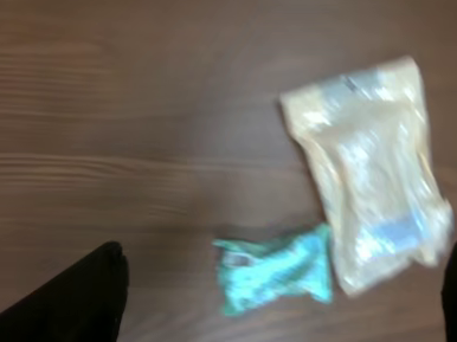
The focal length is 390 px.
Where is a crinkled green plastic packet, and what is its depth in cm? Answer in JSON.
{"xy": [275, 269], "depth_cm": 39.5}
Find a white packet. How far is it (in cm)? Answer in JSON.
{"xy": [355, 116], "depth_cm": 42.9}
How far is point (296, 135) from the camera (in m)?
0.422
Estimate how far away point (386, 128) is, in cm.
42.9
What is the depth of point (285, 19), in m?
0.447
